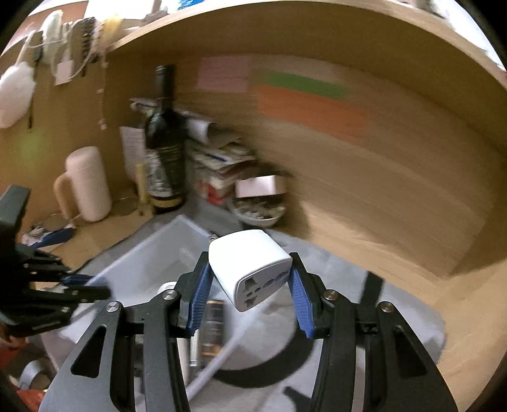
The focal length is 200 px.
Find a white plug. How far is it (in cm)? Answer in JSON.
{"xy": [250, 266], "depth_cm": 8.9}
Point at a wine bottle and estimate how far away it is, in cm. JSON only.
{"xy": [164, 129], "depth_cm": 26.3}
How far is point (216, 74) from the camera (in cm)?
35.6
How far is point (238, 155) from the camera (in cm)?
34.7
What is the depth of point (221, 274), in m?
0.091
